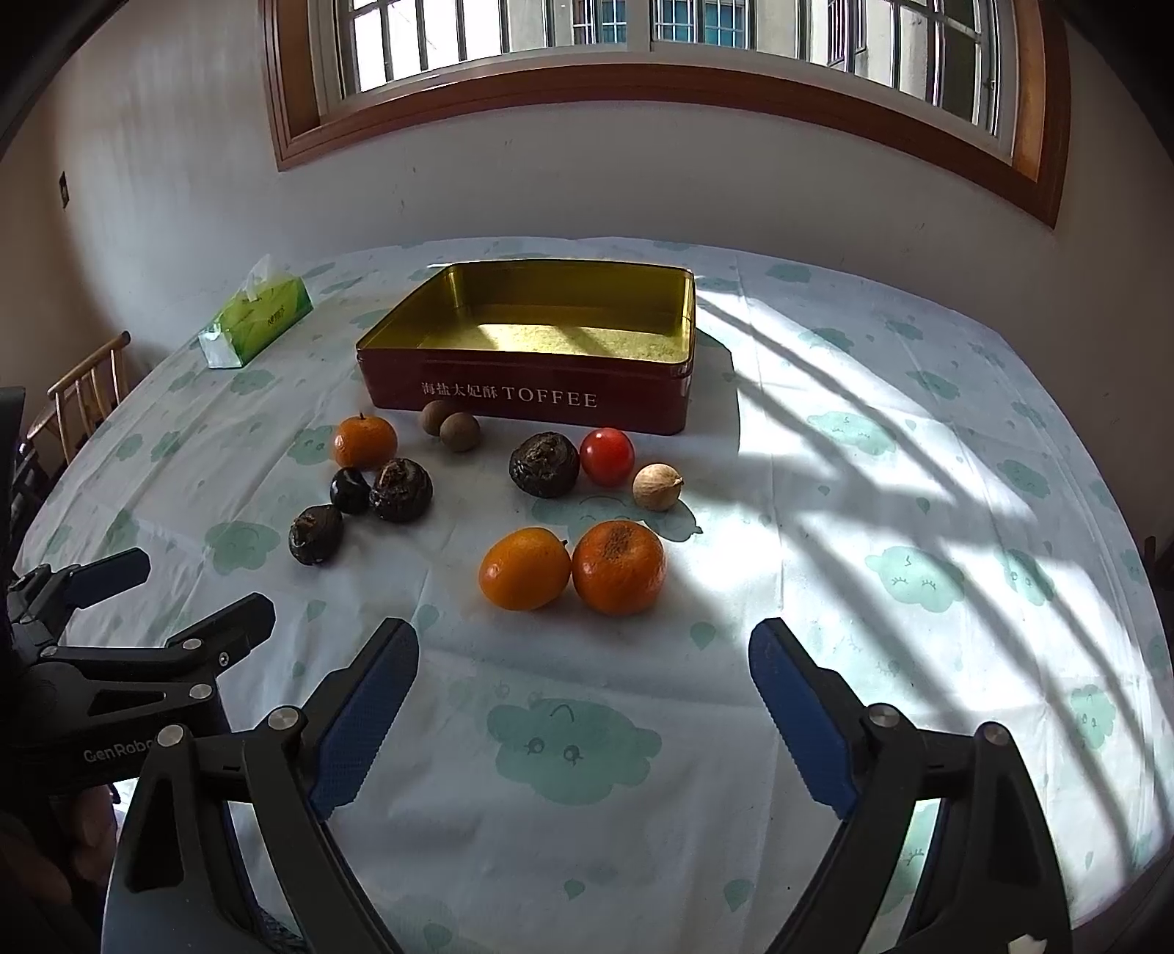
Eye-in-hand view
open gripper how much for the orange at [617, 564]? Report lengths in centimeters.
3.9 centimetres
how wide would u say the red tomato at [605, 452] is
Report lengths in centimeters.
2.9 centimetres
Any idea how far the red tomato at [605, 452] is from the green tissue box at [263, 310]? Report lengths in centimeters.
46.7 centimetres
